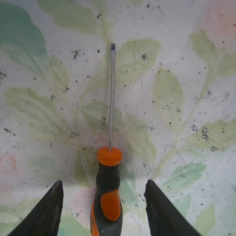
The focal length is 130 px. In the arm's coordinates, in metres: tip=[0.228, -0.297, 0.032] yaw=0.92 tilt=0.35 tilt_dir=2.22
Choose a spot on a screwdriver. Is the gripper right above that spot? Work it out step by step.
Screwdriver: pixel (108, 204)
Going straight down, the gripper lands at: (104, 187)
Offset right in the picture ≈ 0.003 m
Offset up in the picture ≈ -0.012 m
Picture right, in the arm's axes = (cos(yaw), sin(yaw)) = (cos(0.92), sin(0.92)) = (0.606, 0.796)
Picture up, in the arm's axes = (-sin(yaw), cos(yaw)) = (-0.796, 0.606)
Move = offset right * picture right + offset up * picture up = 0.003 * (0.606, 0.796) + (-0.012) * (-0.796, 0.606) = (0.011, -0.005) m
Goal = tip + move = (0.228, -0.297) + (0.011, -0.005) = (0.239, -0.302) m
Distance to move = sqrt(0.011^2 + (-0.005)^2) = 0.012 m
Lined up (within 0.02 m)? 0.012 < 0.02, so yes
